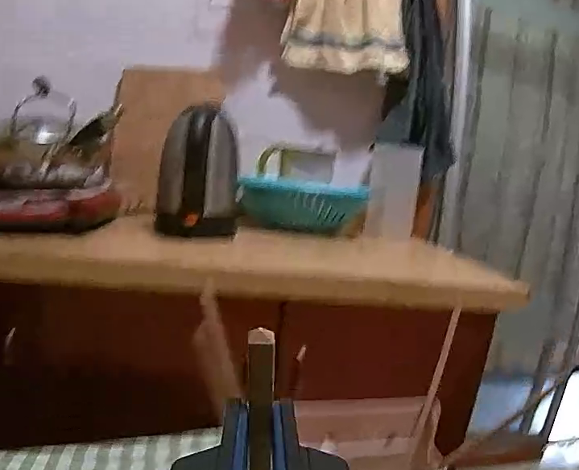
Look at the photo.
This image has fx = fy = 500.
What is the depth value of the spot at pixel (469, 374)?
Around 77.9cm
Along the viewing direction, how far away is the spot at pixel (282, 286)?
Around 67.9cm
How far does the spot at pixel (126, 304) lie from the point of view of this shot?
Around 66.1cm
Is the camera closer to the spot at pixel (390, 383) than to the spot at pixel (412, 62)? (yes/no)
Yes
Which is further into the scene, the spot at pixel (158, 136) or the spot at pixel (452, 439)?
The spot at pixel (158, 136)
